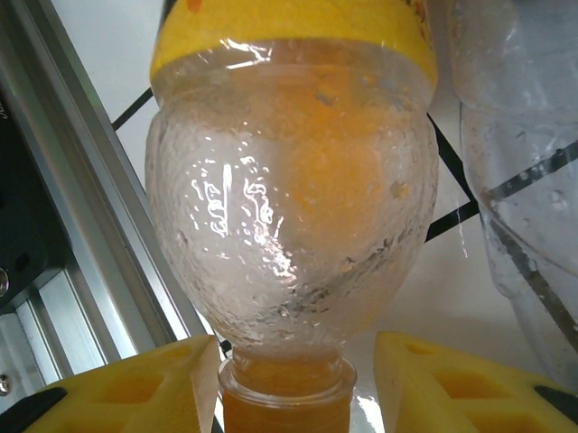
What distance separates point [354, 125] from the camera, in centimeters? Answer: Estimated at 6.0 centimeters.
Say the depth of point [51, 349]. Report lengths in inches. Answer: Estimated at 6.4 inches.
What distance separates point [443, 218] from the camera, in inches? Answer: Roughly 4.0 inches from the viewpoint.
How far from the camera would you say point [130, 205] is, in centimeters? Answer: Depth: 15.0 centimeters.
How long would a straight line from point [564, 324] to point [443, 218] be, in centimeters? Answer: About 4.0 centimeters apart.
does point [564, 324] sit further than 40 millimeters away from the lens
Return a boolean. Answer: True
